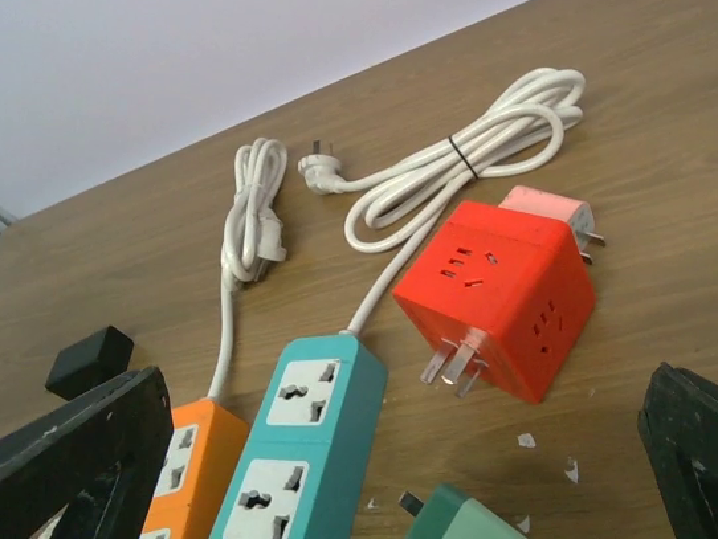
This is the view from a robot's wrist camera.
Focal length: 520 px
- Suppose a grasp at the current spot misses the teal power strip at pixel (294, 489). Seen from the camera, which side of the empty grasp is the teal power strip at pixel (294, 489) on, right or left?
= left
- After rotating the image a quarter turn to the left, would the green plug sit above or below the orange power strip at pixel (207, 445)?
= above
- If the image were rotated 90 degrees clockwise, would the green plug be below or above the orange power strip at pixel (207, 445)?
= below
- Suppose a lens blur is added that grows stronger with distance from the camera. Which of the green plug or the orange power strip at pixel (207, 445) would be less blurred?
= the green plug
